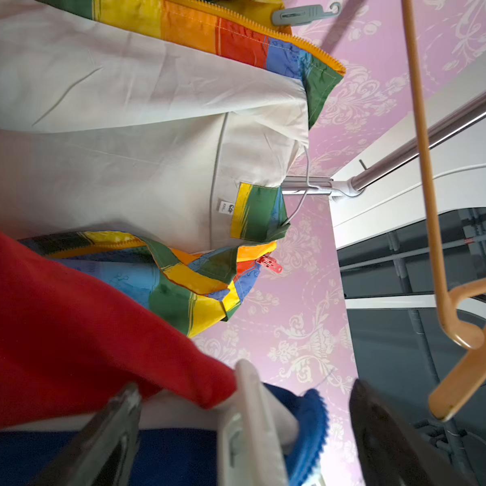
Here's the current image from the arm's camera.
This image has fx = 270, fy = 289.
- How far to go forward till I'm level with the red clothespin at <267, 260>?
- 29.0 centimetres
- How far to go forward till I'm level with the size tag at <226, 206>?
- 27.7 centimetres
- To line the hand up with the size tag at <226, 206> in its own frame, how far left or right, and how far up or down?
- left 2.6 centimetres; down 3.9 centimetres
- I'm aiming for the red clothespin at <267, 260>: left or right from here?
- right
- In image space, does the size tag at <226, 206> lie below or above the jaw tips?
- above
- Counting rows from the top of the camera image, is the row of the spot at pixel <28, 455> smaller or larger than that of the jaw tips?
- larger
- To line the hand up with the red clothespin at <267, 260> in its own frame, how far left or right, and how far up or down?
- right 3.1 centimetres; down 12.4 centimetres
